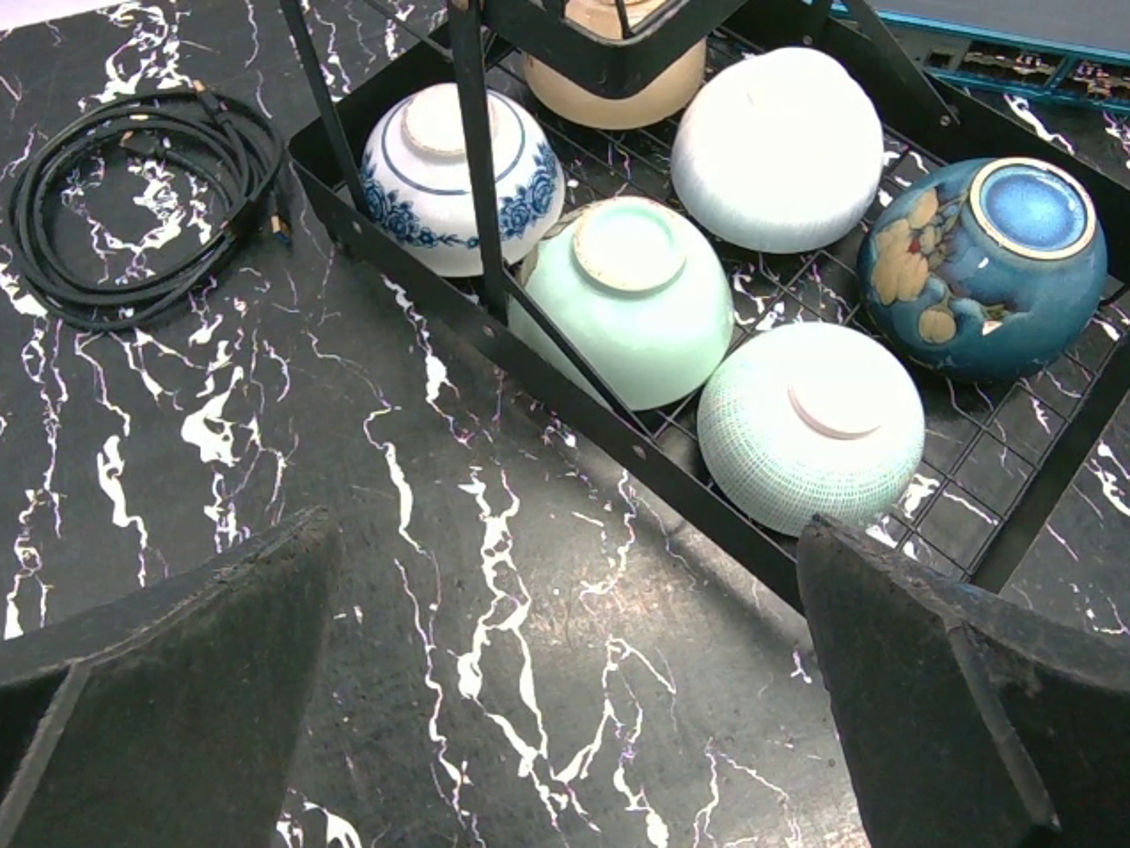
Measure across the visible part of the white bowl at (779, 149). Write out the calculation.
Physical span ≈ 11.1 cm
Opposite edges: (708, 82), (852, 226)
Span in the image = sqrt((852 - 708)^2 + (226 - 82)^2) = 204 px
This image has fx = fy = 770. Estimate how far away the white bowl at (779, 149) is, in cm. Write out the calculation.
Distance = focal length * physical span / span in the image = 770 * 11.1 / 204 = 41.9 cm
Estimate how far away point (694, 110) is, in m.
0.422
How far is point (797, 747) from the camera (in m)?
0.359
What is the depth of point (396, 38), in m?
0.527
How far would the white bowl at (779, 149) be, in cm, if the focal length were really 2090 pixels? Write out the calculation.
Distance = focal length * physical span / span in the image = 2090 * 11.1 / 204 = 113.7 cm
